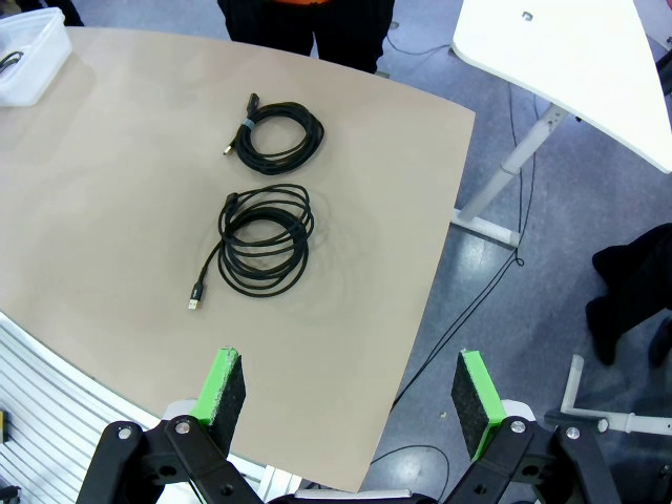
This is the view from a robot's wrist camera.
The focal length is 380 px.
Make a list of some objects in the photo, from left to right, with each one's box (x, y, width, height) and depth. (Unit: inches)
1. white table: [0, 28, 474, 462], 20.1 in
2. coiled black cable: [189, 184, 125, 125], 20.2 in
3. coiled black cable: [224, 93, 100, 82], 20.1 in
4. white table: [453, 0, 219, 247], 25.8 in
5. black shoe: [586, 296, 35, 69], 51.7 in

